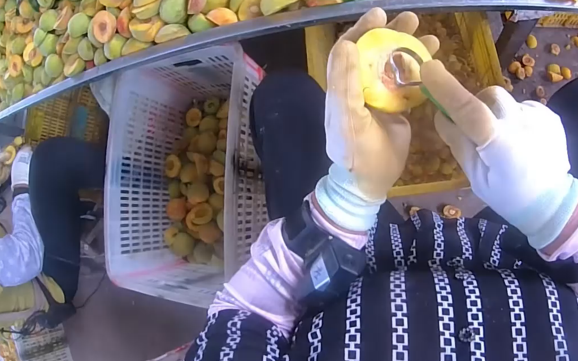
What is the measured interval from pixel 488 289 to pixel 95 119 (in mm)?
1183

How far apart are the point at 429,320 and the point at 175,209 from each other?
866mm

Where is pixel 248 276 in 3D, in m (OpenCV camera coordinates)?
(-0.040, 0.089, 0.315)

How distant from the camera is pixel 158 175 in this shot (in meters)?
0.96

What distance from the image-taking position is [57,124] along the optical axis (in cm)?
119.1

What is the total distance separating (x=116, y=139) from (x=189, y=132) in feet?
0.88

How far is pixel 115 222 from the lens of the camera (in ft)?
2.52

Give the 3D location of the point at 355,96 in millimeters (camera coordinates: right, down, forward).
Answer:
(45, -59, 234)

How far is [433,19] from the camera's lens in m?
0.77

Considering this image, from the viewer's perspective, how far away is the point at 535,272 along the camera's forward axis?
233 millimetres

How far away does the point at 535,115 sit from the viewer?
0.657ft

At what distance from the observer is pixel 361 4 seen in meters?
0.42

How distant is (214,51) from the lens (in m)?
0.72

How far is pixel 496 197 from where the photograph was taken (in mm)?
214

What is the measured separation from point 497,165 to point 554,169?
0.161ft

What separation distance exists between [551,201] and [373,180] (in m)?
0.14

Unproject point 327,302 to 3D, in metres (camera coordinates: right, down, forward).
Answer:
(0.029, 0.099, 0.267)

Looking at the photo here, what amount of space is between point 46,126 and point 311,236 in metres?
1.32
